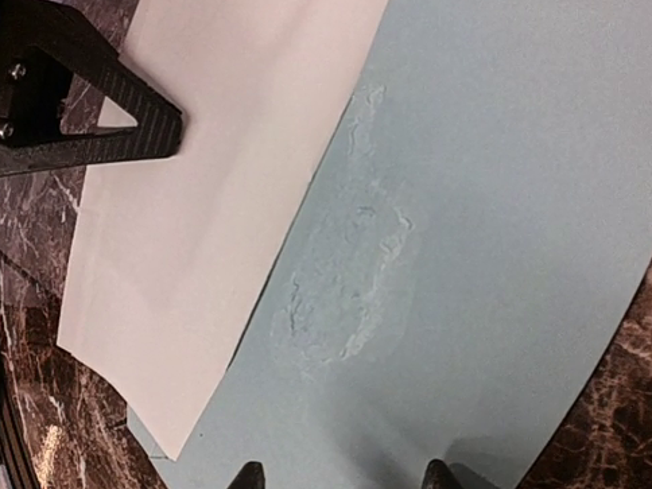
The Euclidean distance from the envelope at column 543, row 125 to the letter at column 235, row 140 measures 9.3 centimetres.
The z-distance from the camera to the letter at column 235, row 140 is 14.4 centimetres.
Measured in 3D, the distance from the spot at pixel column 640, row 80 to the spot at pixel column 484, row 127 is 3.8 centimetres.
